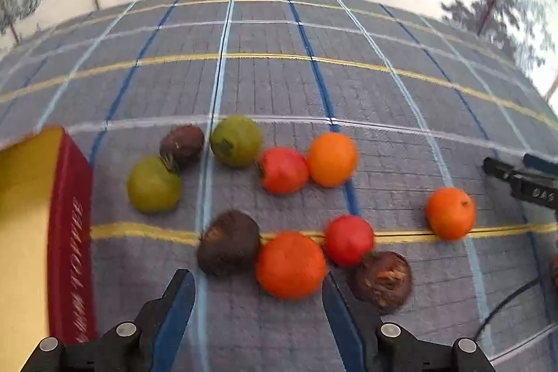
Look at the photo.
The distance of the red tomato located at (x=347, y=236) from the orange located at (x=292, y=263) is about 3.6 cm.
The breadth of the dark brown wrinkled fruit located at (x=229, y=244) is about 3.1 cm.
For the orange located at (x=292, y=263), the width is 3.7 cm.
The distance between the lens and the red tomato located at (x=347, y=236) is 15.1 cm.
